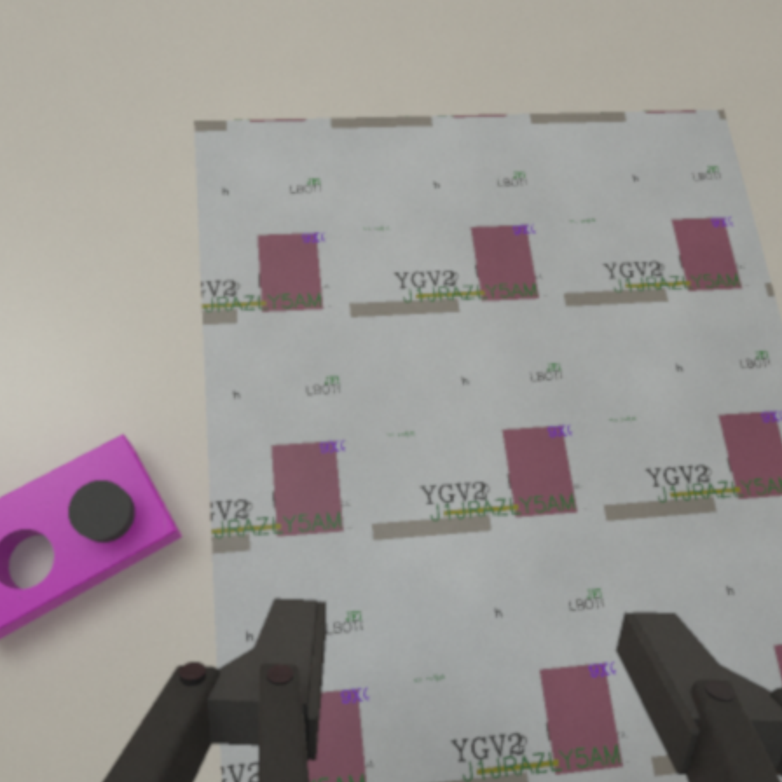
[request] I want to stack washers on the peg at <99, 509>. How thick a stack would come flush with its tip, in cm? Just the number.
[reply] 0.7
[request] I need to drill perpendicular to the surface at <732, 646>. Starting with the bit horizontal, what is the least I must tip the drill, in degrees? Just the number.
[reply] 90
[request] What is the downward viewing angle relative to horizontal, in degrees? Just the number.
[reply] 69
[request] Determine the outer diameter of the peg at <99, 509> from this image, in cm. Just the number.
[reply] 1.7
